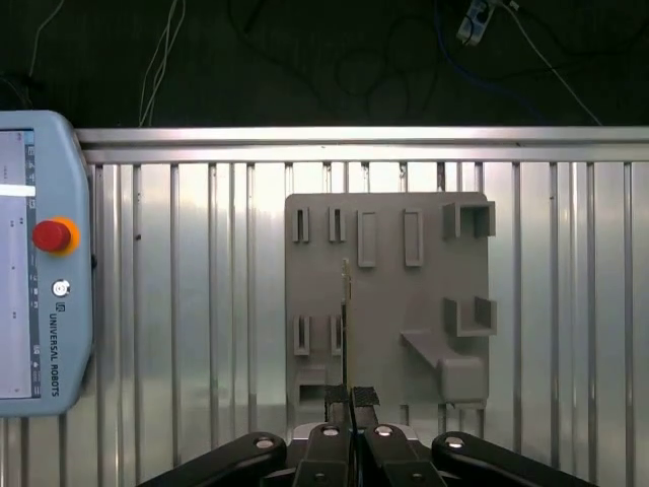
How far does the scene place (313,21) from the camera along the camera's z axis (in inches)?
49.38

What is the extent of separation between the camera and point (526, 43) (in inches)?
49.81

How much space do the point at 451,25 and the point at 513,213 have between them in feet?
3.572

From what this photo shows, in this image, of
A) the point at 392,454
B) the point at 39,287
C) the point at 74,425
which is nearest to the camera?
the point at 392,454

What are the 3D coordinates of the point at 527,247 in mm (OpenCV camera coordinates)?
(216, -3, 420)

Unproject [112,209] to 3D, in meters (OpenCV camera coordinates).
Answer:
(-0.220, -0.042, 0.418)

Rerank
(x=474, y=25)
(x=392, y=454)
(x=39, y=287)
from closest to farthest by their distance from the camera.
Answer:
1. (x=392, y=454)
2. (x=39, y=287)
3. (x=474, y=25)

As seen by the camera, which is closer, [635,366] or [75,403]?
[75,403]

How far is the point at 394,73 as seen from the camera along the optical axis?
1.254 meters

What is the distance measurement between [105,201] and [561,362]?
0.507 metres

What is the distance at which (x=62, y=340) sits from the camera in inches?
15.01

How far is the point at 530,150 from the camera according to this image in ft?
1.381

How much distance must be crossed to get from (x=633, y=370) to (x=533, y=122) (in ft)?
3.476

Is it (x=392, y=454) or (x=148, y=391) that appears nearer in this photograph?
(x=392, y=454)

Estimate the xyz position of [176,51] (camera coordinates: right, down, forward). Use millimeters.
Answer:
(-461, -626, 1259)

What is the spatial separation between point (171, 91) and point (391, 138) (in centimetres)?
106.8

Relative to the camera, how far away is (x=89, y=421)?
41.6 cm

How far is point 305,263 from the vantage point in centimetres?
41.3

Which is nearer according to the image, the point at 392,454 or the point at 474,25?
the point at 392,454

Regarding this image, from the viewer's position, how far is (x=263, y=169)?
420 mm

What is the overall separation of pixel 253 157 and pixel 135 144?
126 millimetres

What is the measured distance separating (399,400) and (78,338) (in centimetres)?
32.2

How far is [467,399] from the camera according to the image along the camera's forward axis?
27.3 centimetres
